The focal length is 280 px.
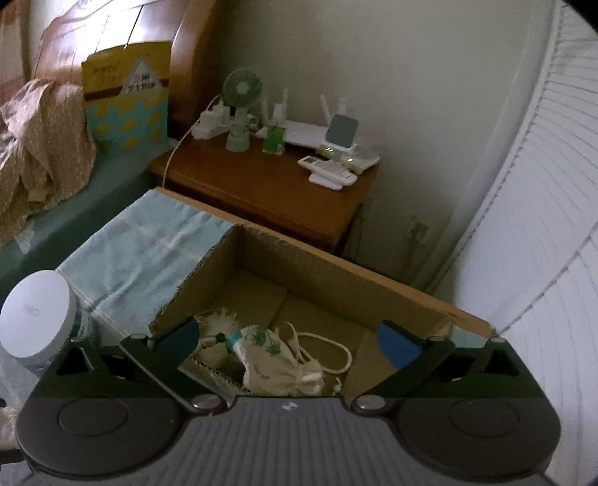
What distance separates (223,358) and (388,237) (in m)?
0.81

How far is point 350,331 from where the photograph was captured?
0.905 feet

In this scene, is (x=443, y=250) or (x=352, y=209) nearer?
(x=352, y=209)

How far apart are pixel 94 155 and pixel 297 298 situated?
655mm

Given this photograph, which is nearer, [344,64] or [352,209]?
[352,209]

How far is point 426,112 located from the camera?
0.60 metres

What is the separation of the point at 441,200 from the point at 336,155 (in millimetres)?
368

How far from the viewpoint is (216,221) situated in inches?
14.81

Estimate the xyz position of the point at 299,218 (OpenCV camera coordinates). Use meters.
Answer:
(0.018, -0.070, 0.502)

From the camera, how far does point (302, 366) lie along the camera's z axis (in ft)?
0.73

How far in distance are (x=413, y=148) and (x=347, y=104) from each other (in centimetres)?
22.2

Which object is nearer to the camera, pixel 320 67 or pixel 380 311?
pixel 380 311

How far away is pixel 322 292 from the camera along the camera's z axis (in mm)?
274

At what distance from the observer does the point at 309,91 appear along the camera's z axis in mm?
706

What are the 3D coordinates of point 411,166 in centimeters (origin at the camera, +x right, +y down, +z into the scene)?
(35.2, -26.2, 72.0)

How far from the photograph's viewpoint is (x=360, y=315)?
0.27 meters

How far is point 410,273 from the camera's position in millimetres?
942

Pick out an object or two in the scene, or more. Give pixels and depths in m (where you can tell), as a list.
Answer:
- white remote (330, 170): 0.585 m
- white power strip (209, 122): 0.670 m
- wooden nightstand (269, 187): 0.558 m
- white router (310, 137): 0.690 m
- small green desk fan (241, 108): 0.604 m
- wooden headboard (112, 37)
